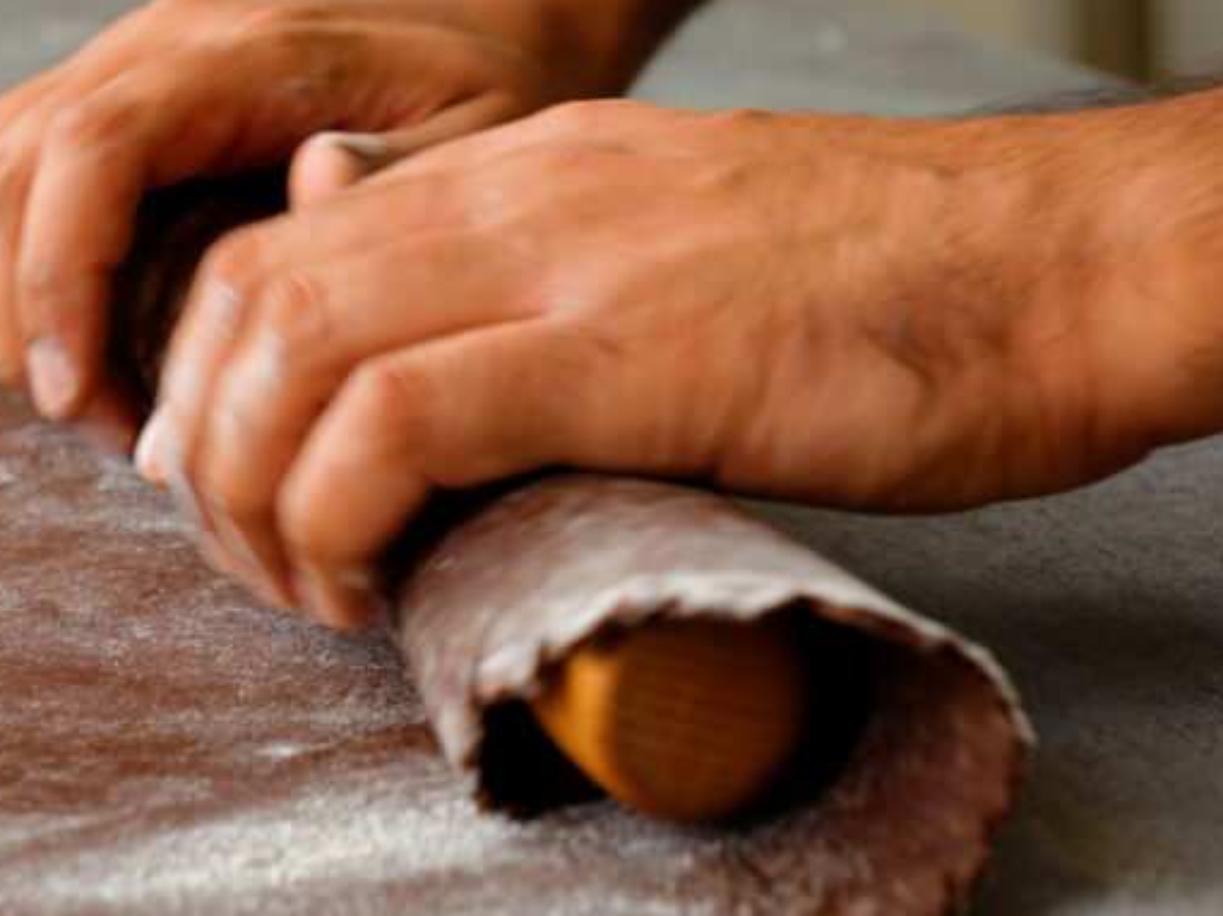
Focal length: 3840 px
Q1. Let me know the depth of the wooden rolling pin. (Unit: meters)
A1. 0.720 meters.

